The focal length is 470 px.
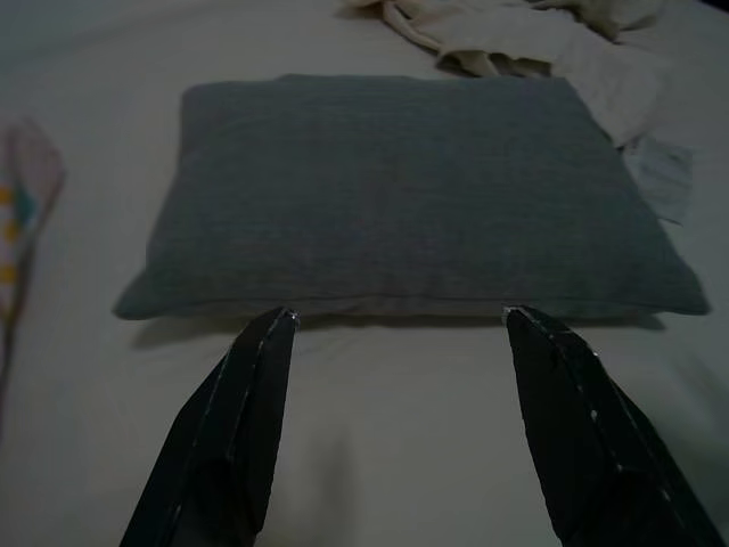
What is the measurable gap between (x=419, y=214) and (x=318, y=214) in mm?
67

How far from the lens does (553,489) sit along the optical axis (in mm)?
85

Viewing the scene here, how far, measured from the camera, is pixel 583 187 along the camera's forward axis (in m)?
0.34

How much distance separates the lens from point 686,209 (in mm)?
506

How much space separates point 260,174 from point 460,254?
0.14 m

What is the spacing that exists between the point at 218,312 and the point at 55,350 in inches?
6.12

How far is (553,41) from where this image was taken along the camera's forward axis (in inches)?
22.71

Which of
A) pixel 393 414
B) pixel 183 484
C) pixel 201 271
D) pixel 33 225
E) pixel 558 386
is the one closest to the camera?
pixel 183 484

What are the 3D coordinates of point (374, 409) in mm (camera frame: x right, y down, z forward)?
(4, 99, 344)

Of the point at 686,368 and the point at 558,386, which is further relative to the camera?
the point at 686,368

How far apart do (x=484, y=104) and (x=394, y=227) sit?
15.9 cm

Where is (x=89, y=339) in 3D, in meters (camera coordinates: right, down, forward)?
(-0.222, 0.051, 0.369)

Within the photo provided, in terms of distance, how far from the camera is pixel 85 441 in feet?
1.07

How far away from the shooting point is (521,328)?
10.6 cm

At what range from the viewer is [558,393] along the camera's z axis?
0.09 meters

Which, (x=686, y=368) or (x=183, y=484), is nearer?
(x=183, y=484)

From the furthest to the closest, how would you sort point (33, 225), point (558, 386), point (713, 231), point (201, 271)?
point (713, 231) > point (33, 225) > point (201, 271) > point (558, 386)

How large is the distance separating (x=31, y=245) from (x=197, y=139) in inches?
7.50

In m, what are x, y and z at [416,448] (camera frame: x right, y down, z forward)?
(0.034, 0.122, 0.329)

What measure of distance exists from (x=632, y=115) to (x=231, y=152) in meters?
0.48

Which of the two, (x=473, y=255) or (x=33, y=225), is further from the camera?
(x=33, y=225)

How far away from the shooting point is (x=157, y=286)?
288 millimetres

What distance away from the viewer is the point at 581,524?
2.97 inches
